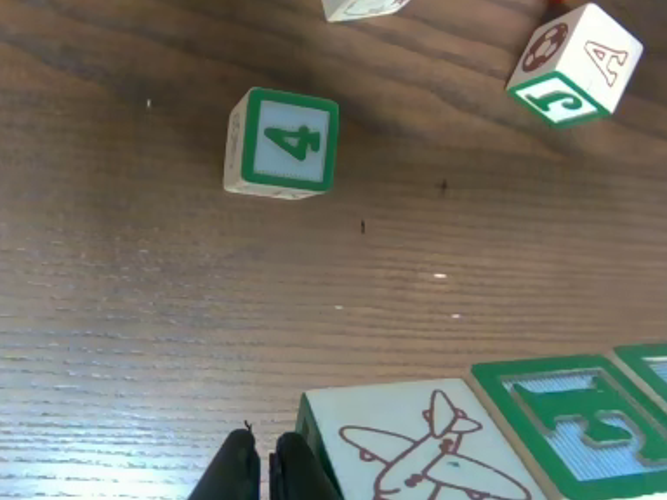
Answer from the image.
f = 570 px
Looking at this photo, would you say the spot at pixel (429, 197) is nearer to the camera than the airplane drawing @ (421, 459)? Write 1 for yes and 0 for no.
0
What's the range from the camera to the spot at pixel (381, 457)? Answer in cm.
8.6cm or so.
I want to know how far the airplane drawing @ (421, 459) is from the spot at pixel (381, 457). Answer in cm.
About 0.6cm apart.
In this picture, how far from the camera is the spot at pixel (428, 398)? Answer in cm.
It's roughly 9.7cm from the lens.
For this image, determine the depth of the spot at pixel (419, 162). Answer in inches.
8.9in or so.
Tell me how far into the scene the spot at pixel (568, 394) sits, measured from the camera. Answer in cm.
10.0cm or so.
